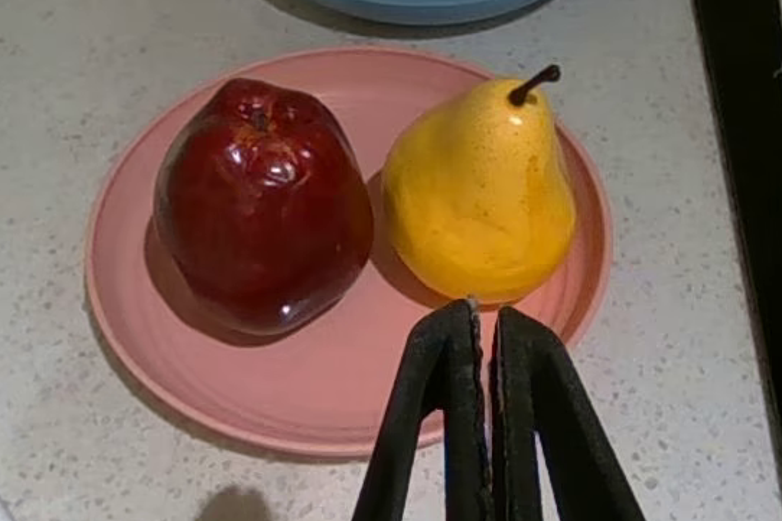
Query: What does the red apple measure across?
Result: 6.7 cm
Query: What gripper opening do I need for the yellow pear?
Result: 6.4 cm
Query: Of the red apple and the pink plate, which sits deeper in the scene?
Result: The pink plate
